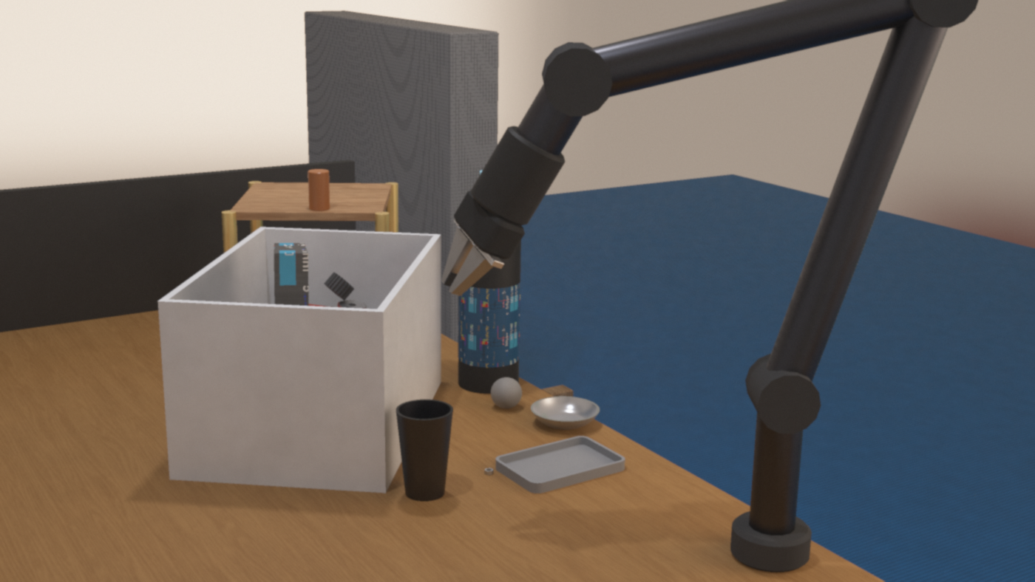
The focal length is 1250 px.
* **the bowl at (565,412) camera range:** 1.70 m
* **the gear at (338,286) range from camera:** 1.68 m
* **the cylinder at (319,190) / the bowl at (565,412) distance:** 0.49 m
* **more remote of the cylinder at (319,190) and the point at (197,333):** the cylinder at (319,190)
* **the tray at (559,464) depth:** 1.54 m
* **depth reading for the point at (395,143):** 3.17 m
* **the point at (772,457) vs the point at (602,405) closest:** the point at (772,457)
